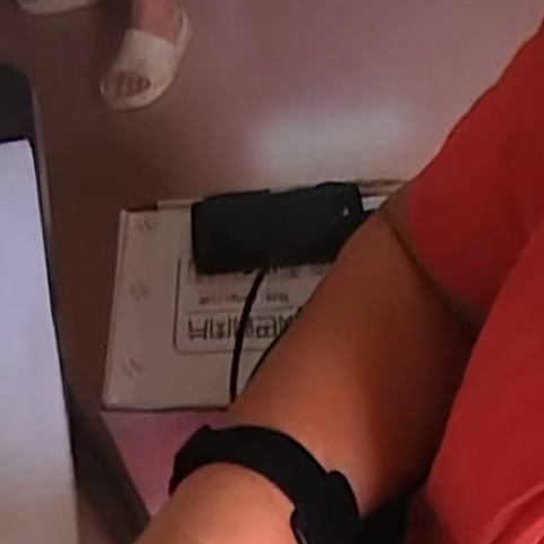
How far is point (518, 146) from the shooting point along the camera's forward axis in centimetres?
30.2

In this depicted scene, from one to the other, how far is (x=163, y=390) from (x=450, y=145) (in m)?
0.41

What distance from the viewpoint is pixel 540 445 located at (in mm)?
244

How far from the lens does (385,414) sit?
33.1cm

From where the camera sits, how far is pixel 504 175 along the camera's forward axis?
0.31 m

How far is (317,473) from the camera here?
1.043ft

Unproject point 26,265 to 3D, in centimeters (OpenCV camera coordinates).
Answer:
(-10.9, -0.2, 39.2)

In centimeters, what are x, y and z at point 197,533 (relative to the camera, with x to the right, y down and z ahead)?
(-2.4, 8.4, 27.8)

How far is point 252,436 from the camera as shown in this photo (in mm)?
319

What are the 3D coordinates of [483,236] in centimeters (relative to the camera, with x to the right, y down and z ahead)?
(8.1, -1.3, 33.6)

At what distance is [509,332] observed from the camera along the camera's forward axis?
275mm

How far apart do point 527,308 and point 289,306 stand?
50.9 centimetres

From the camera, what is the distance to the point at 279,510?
295 mm

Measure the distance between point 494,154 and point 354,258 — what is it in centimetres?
9.3

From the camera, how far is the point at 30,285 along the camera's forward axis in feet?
1.26
